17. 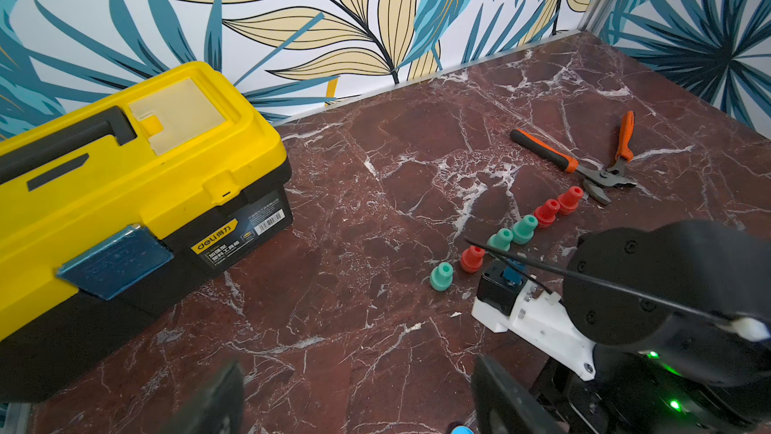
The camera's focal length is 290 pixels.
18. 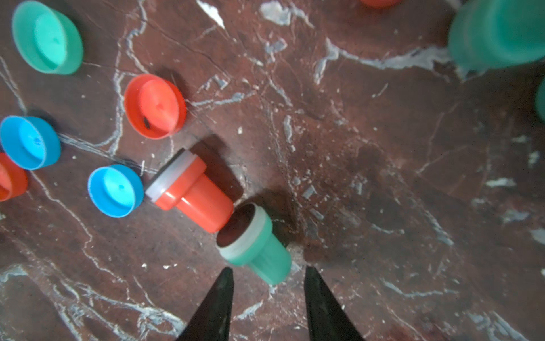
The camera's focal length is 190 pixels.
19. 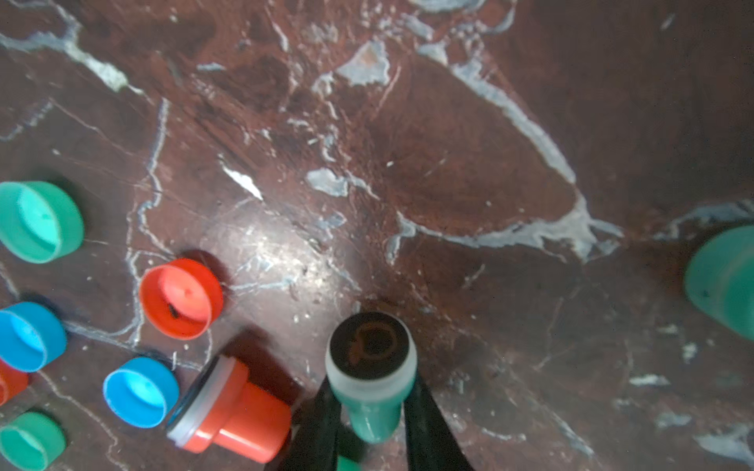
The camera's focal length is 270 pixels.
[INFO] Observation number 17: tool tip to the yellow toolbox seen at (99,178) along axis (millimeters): 173
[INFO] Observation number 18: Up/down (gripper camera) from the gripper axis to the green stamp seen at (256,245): up
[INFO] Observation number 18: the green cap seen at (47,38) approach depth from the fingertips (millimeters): 43
